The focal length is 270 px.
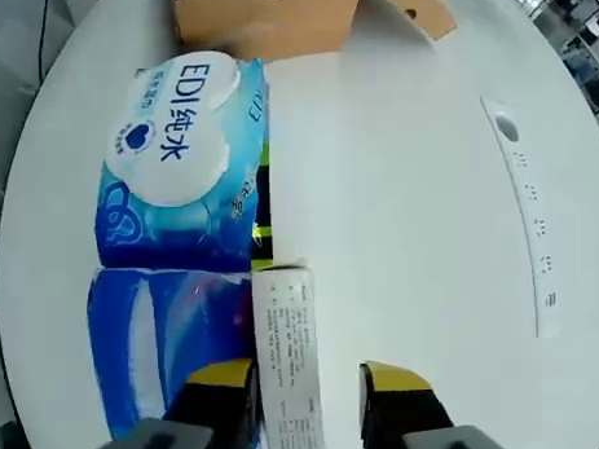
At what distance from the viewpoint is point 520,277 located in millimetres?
200

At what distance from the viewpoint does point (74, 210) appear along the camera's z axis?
0.559 ft

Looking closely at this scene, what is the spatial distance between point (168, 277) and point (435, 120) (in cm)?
25.9

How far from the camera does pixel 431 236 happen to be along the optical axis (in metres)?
0.198

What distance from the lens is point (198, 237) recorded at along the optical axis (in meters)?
0.125

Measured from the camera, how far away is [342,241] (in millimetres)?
189

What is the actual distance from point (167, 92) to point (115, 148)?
4.4cm

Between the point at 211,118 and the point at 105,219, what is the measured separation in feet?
0.256

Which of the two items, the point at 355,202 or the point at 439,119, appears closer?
the point at 355,202

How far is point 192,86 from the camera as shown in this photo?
0.442 ft

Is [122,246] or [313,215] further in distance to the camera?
[313,215]

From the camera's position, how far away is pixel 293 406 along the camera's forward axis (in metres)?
0.101

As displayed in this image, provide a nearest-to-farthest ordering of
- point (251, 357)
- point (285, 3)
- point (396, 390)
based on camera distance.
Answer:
point (396, 390) < point (251, 357) < point (285, 3)

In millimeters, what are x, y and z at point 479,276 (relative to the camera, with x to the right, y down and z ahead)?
(154, 43, 195)

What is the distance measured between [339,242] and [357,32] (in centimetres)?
24.8

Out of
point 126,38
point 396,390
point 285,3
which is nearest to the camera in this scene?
point 396,390

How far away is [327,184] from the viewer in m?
0.199

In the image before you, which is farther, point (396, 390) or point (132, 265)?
point (132, 265)

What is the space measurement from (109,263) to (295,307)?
0.352ft

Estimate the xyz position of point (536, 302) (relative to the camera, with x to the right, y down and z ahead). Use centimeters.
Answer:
(24.7, 7.8, 19.5)

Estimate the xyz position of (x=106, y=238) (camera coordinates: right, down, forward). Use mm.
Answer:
(-103, 6, 119)

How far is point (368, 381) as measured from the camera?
8.8 cm

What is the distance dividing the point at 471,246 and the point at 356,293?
11.4cm
